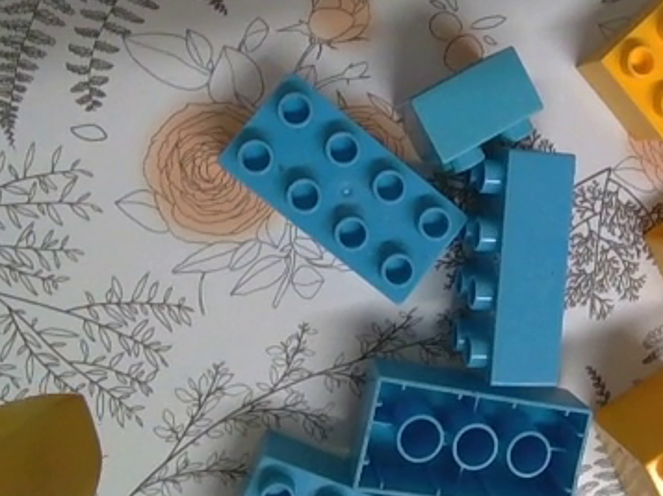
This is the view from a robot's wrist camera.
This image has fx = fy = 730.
Is the width of one of the blue legos above 70 mm?
A) Yes B) No

B

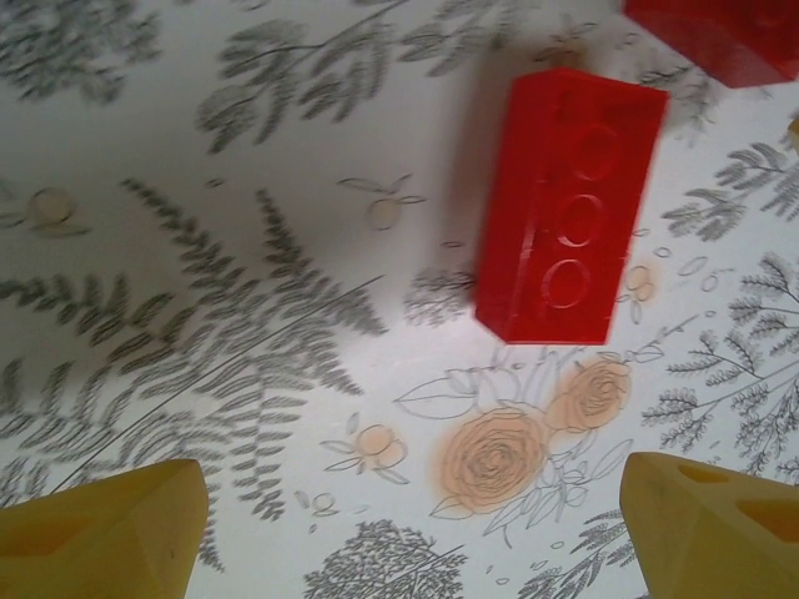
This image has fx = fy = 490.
Is the width of the long red brick above 26 mm?
A) No B) Yes

B

